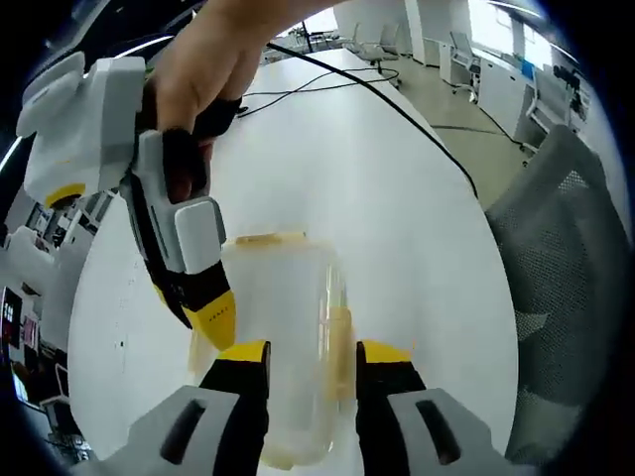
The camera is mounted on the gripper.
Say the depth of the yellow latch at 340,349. Seen from the camera, the yellow latch at 340,349 lies at a depth of 176 mm.
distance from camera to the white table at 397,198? In camera coordinates, the white table at 397,198 has a depth of 244 mm.
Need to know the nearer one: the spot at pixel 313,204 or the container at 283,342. Of the two, the spot at pixel 313,204 and the container at 283,342, the one nearest the camera is the container at 283,342.
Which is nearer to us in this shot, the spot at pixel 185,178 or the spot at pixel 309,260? Between the spot at pixel 185,178 and the spot at pixel 309,260, the one more in the foreground is the spot at pixel 185,178.
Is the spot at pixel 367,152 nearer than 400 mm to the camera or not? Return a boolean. True
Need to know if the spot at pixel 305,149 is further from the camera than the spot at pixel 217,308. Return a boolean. True
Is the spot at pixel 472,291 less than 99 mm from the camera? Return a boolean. False
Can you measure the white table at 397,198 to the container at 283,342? The vector from the white table at 397,198 to the container at 283,342 has a length of 211 mm.
